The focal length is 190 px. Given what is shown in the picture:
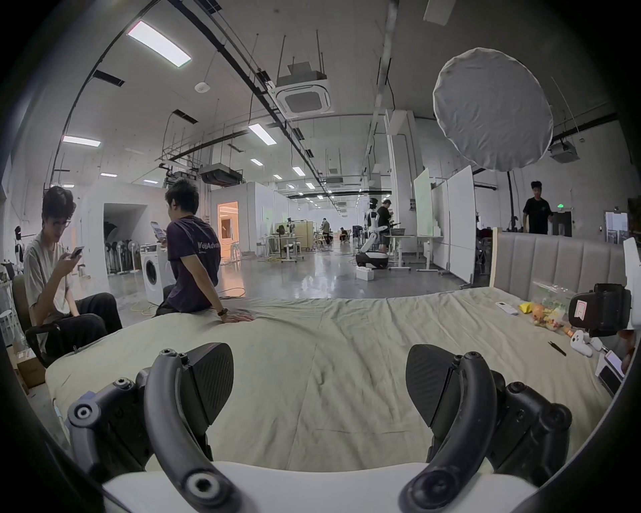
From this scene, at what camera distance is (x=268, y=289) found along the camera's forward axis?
3.06 meters

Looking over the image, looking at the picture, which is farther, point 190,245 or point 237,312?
point 237,312

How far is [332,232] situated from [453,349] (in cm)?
691.7

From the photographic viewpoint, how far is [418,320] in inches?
26.83

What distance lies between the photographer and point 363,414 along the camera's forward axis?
0.29 meters

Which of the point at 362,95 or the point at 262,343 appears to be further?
the point at 362,95

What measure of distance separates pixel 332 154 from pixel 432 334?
7.93 meters

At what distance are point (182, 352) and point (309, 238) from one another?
21.972 feet

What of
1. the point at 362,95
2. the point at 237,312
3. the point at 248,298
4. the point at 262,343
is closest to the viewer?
the point at 262,343

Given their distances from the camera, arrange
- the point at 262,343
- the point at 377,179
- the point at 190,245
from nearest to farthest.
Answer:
the point at 262,343 → the point at 190,245 → the point at 377,179

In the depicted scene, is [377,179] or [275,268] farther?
[377,179]

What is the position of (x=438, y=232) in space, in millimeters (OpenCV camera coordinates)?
(2310, -477, 3261)

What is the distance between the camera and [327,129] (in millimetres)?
5936

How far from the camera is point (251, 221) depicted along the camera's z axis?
6.88m

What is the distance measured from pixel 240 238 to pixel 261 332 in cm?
702.0

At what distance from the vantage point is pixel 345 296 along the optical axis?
8.253 feet

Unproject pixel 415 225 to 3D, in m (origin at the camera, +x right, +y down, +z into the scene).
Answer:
(2.891, -0.964, 5.285)

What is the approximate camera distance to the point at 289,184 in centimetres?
763.7

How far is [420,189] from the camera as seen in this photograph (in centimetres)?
389.0

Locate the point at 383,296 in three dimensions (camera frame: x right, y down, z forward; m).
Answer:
(0.816, 0.515, 2.361)

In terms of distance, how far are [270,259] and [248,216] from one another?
87.65 inches

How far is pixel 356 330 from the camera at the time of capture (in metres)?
0.66

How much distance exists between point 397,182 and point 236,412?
20.716 feet
